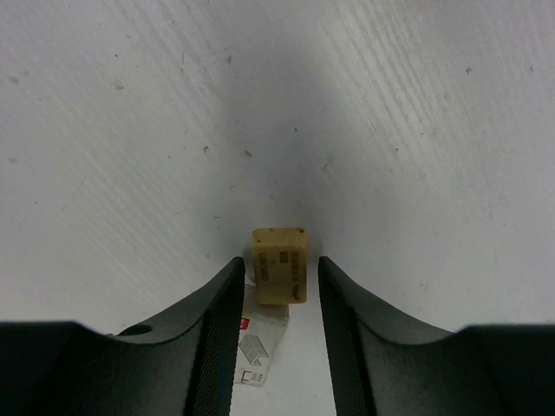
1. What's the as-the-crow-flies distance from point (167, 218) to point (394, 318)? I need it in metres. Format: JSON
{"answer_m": 0.101}
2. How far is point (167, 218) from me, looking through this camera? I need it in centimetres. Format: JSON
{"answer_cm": 14.3}
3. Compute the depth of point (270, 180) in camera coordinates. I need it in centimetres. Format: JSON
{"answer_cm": 13.3}
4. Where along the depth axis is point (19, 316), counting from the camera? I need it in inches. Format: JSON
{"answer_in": 6.9}
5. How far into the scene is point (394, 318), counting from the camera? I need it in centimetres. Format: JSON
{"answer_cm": 7.9}
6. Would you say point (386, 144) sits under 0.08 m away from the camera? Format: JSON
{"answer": false}
